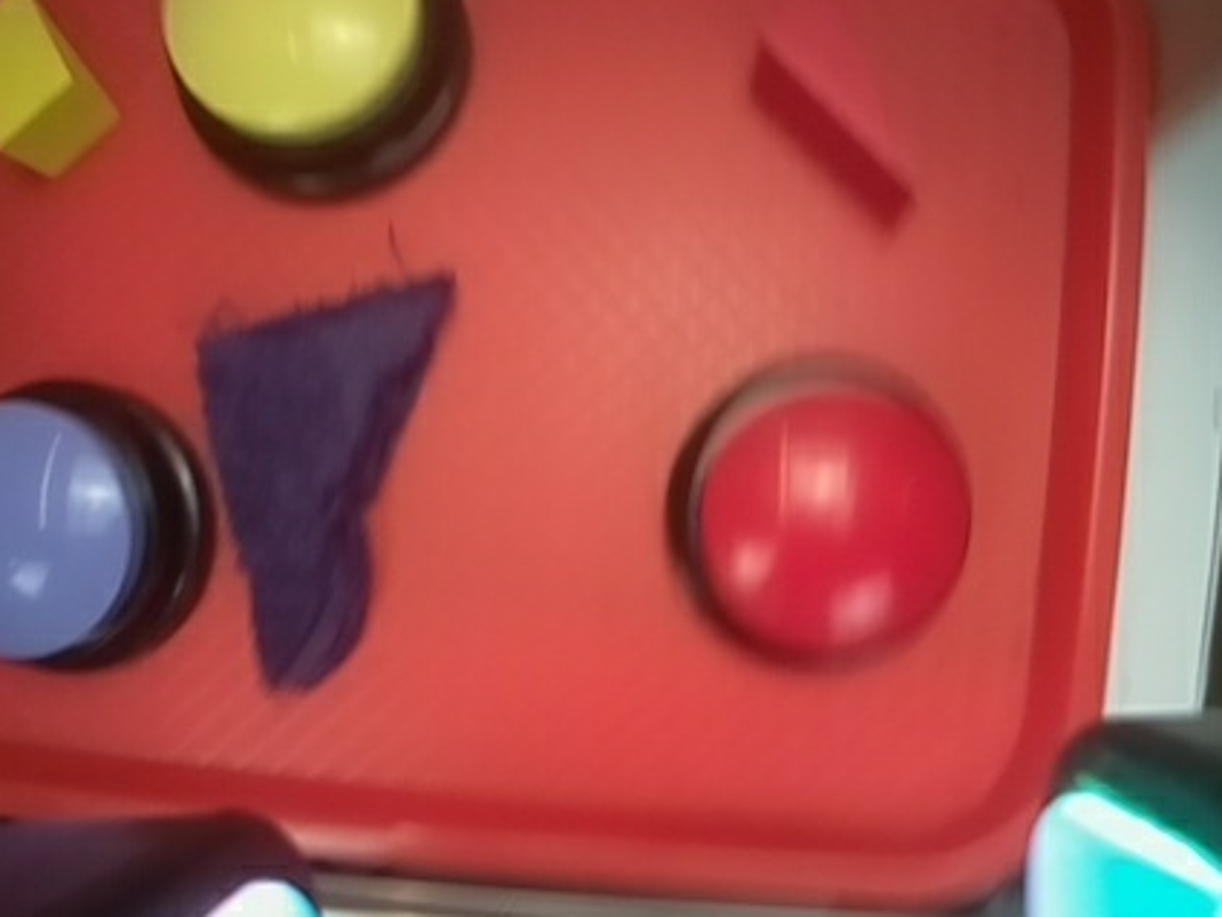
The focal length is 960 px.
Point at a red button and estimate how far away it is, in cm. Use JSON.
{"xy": [831, 511], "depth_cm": 25.1}
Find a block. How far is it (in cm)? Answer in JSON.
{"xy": [44, 108], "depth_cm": 25.9}
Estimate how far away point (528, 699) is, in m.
0.286
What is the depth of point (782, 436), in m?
0.253
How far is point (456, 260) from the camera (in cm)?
28.3
